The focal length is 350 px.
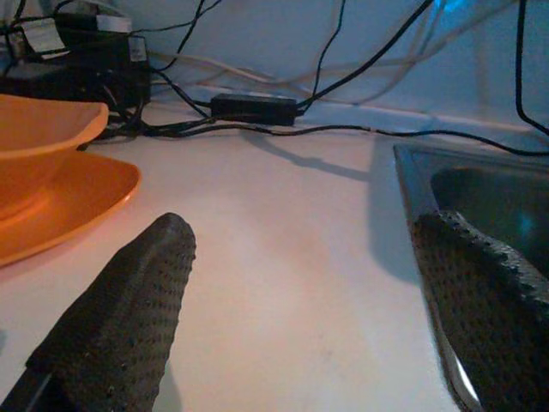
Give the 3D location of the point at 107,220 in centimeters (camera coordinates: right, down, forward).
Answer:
(-12.0, 1.0, 24.3)

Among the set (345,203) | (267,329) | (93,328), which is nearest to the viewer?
(93,328)

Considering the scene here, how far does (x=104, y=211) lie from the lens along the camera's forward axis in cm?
22.3

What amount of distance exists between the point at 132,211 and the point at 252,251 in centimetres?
10.0

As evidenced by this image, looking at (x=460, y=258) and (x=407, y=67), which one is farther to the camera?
(x=407, y=67)

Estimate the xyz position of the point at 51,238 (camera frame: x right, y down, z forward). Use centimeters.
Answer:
(-13.7, 2.0, 20.8)

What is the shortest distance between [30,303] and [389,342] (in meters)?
0.178

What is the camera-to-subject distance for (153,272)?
0.074 metres

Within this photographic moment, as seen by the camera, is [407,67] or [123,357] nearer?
[123,357]

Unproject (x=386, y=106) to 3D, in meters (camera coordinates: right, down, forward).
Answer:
(0.164, -0.150, 0.517)

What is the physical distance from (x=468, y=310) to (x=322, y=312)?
111mm

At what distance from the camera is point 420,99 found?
1.640 feet

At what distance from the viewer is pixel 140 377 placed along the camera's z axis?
66mm

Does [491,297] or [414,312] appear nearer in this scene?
[491,297]

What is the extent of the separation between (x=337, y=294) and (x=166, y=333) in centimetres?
13.1

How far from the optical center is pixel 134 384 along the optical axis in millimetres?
64

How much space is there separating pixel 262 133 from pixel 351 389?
1.226 ft

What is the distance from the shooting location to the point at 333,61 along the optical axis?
1.624 feet

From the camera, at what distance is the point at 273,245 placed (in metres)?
0.232

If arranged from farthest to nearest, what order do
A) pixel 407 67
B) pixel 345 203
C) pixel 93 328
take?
pixel 407 67
pixel 345 203
pixel 93 328

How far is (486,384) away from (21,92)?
1.323 feet

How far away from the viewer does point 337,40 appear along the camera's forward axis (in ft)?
1.581

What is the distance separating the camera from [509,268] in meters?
0.066
